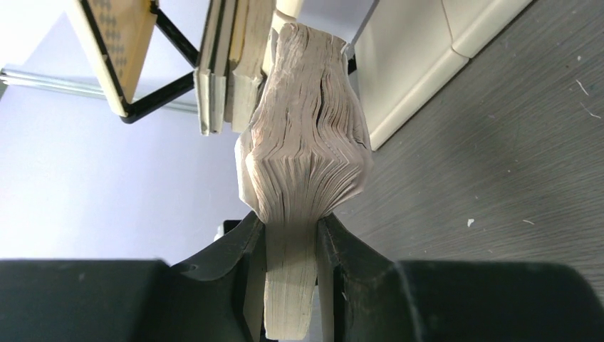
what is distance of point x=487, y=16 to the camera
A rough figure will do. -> 30 cm, roughly.
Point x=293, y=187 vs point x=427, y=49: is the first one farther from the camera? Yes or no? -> No
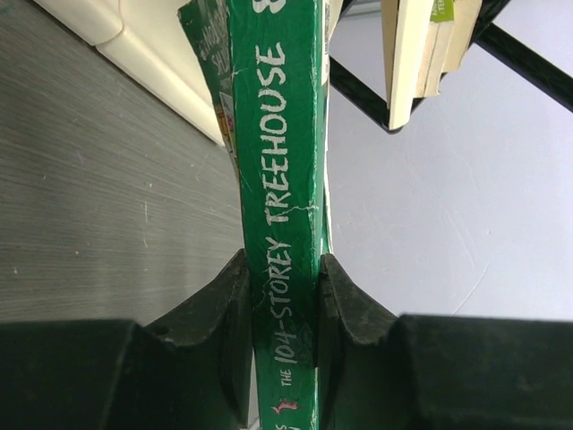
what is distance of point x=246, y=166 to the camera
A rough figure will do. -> 10 cm, roughly.
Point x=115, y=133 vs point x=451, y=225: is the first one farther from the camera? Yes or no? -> No
